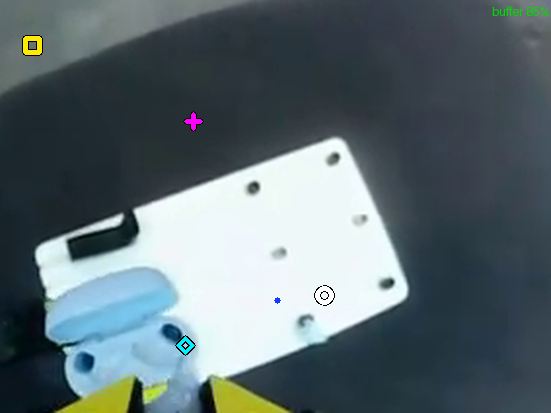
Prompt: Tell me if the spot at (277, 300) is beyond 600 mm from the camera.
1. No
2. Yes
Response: 1. No

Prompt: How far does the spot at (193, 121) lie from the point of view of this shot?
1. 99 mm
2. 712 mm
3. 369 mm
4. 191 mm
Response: 3. 369 mm

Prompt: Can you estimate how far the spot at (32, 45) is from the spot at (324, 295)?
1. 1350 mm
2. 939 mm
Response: 1. 1350 mm

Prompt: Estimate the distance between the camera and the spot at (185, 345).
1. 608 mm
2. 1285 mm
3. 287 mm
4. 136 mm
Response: 4. 136 mm

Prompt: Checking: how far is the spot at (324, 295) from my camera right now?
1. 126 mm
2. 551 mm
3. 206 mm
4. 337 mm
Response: 4. 337 mm

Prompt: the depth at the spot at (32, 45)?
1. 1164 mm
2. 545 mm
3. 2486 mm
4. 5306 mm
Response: 1. 1164 mm

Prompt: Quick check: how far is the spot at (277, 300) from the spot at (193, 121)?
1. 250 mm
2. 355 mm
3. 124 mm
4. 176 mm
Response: 4. 176 mm

